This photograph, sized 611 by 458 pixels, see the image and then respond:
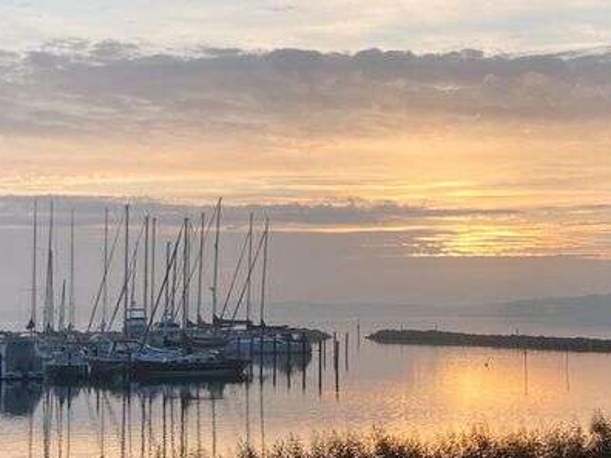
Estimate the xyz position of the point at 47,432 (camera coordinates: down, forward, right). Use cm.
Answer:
(888, 6062, -1121)

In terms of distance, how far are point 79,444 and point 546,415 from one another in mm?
22597

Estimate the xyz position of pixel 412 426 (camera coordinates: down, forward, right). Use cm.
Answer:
(832, 5648, 454)

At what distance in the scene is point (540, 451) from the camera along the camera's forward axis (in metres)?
19.5

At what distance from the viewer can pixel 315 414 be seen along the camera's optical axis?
68.5 metres

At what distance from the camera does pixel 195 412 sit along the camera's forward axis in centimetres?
7124

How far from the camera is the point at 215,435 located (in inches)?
2239

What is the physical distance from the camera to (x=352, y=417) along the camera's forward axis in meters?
65.1

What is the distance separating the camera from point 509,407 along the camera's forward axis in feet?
232

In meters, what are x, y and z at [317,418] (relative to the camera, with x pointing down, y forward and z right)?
(9.15, 65.26, 0.62)

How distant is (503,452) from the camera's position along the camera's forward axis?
18799 millimetres

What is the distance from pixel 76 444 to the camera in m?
54.2

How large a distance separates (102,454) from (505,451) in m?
31.3

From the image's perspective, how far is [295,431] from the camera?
5753cm
